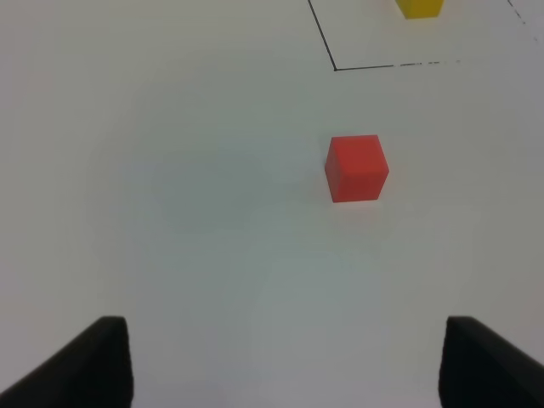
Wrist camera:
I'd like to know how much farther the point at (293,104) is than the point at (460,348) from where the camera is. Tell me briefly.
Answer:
The point at (293,104) sits deeper in the scene than the point at (460,348), by 14.7 in.
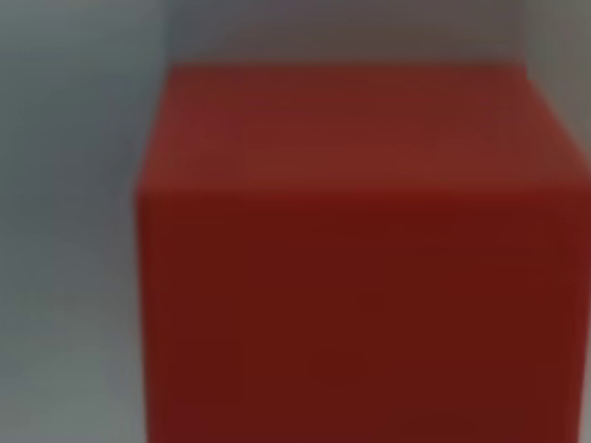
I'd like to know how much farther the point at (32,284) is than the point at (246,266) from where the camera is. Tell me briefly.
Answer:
The point at (32,284) sits deeper in the scene than the point at (246,266), by 1.9 in.
